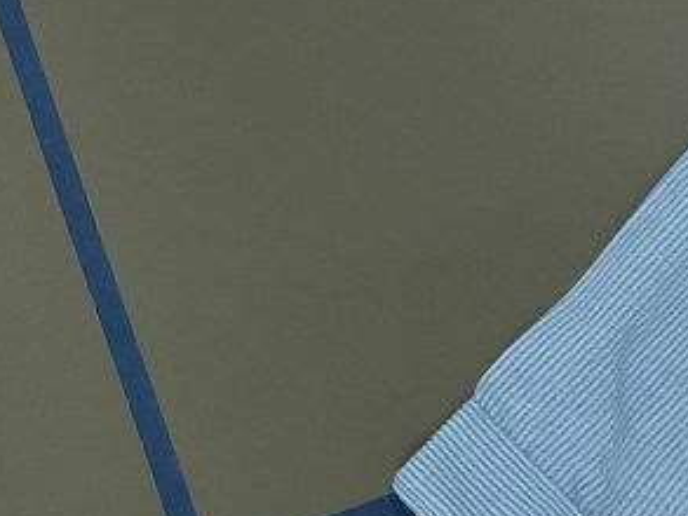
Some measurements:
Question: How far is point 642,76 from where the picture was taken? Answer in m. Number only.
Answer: 0.395

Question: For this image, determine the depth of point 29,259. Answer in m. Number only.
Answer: 0.387

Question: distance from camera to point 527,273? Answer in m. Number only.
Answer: 0.388

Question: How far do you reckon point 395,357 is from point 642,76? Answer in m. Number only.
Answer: 0.135

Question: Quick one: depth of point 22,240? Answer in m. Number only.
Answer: 0.388

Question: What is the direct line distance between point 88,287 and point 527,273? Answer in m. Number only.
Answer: 0.155

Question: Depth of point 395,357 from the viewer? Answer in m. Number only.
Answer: 0.384

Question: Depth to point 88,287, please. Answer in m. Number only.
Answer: 0.386

